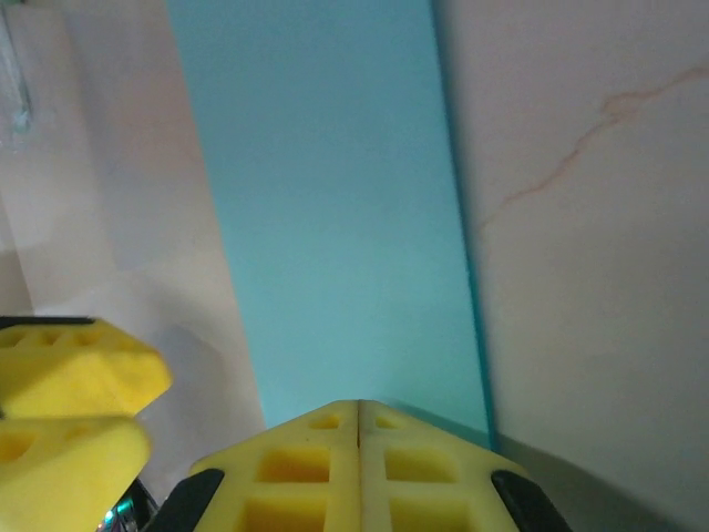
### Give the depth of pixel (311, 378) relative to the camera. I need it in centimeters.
13.3 centimeters.

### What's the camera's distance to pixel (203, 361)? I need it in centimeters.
19.3 centimeters.

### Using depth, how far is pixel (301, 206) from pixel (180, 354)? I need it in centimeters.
13.4 centimeters.

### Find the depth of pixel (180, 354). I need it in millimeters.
213 millimeters.

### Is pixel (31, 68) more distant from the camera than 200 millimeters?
Yep.

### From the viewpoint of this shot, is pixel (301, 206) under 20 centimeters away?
Yep.

